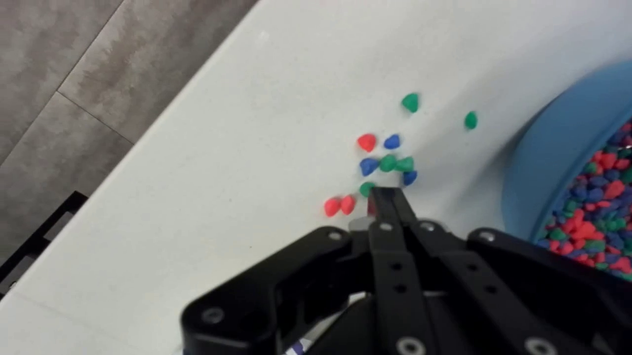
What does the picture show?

A black gripper is over a white surface scattered with small red, green and blue pieces, beside a blue container full of similar pieces.

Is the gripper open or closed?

It looks closed.

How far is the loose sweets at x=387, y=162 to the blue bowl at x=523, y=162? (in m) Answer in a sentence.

distance from the loose sweets at x=387, y=162 to the blue bowl at x=523, y=162 is roughly 0.061 m

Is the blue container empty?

No, it holds many small pieces.

